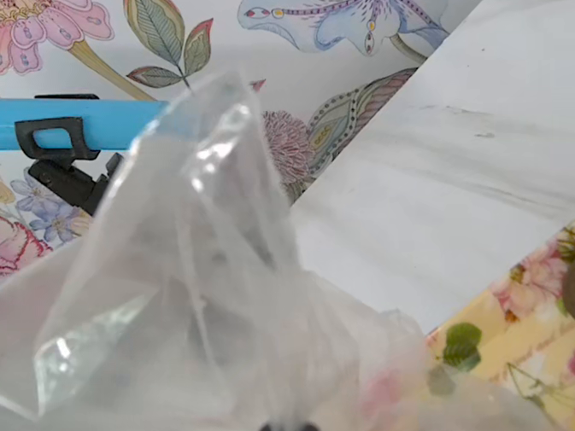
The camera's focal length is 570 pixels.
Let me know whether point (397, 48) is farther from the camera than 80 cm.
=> no
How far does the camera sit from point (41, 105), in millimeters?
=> approximately 376 mm
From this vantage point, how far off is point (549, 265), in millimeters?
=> approximately 241 mm
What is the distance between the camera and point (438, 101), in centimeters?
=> approximately 38.8 cm
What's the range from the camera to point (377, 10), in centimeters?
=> approximately 47.3 cm
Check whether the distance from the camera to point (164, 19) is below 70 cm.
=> yes
